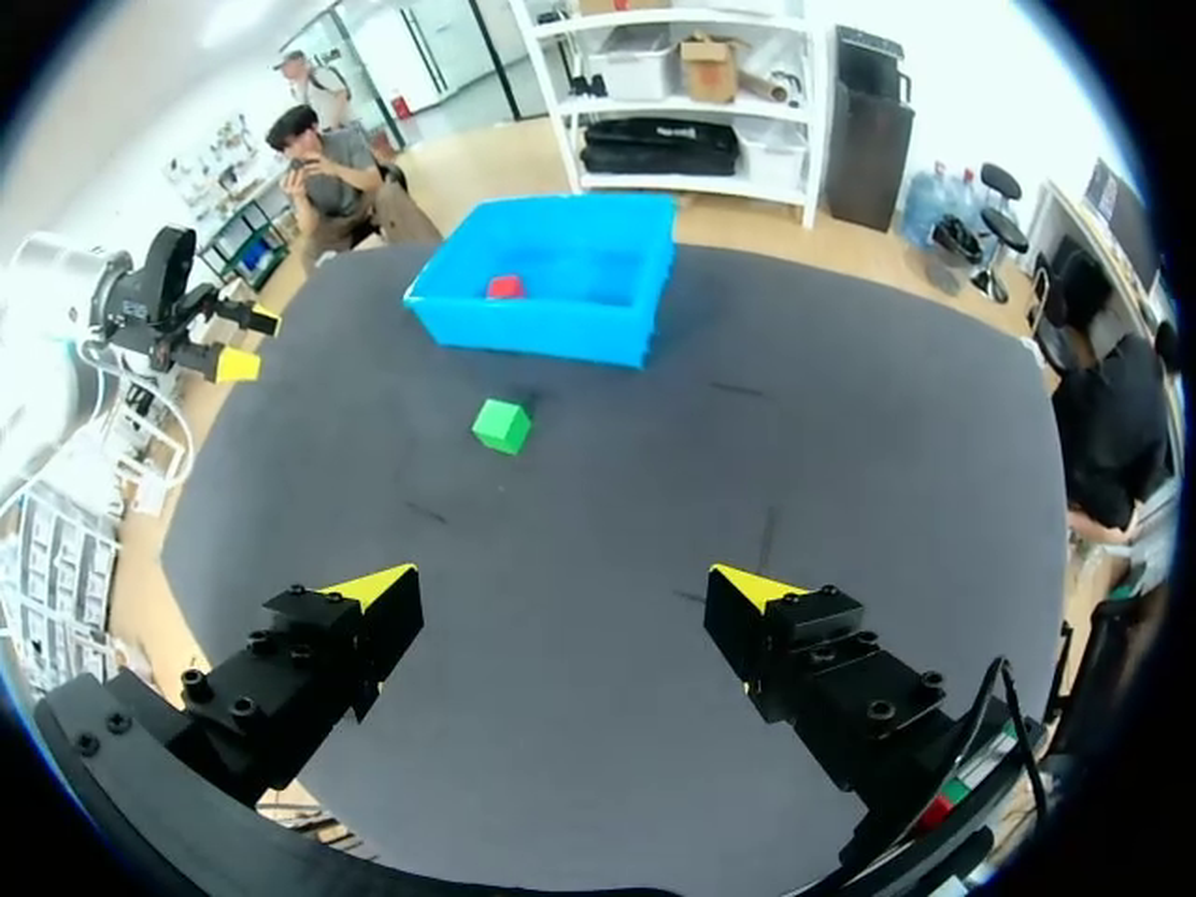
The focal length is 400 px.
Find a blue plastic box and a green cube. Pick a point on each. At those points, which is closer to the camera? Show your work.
Blue plastic box: pixel (591, 256), depth ≈ 40.2 cm
Green cube: pixel (505, 425), depth ≈ 29.6 cm
Depths: 29.6 < 40.2
Answer: green cube
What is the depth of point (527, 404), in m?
0.334
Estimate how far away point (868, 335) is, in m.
0.288
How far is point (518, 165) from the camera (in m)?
2.117
